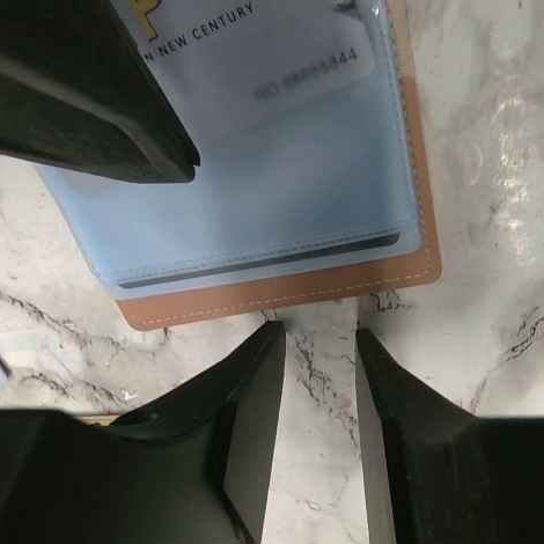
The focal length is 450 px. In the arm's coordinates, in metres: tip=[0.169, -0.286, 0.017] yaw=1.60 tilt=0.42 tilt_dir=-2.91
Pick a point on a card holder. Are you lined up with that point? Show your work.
Card holder: pixel (294, 103)
Where the gripper would land: (317, 332)
Gap right in the image ≈ -0.002 m
Gap up in the image ≈ 0.073 m
Image right, in the arm's axes = (cos(yaw), sin(yaw)) = (cos(1.60), sin(1.60)) = (-0.029, 1.000)
Image up, in the arm's axes = (-sin(yaw), cos(yaw)) = (-1.000, -0.029)
Move = gap right × image right + gap up × image up = -0.002 × (-0.029, 1.000) + 0.073 × (-1.000, -0.029) = (-0.073, -0.004) m
Goal = tip + move = (0.169, -0.286) + (-0.073, -0.004) = (0.096, -0.290) m
Distance to move = √((-0.073)² + (-0.004)²) = 0.073 m
Lined up (within 0.02 m)? 0.073 ≥ 0.02, so no
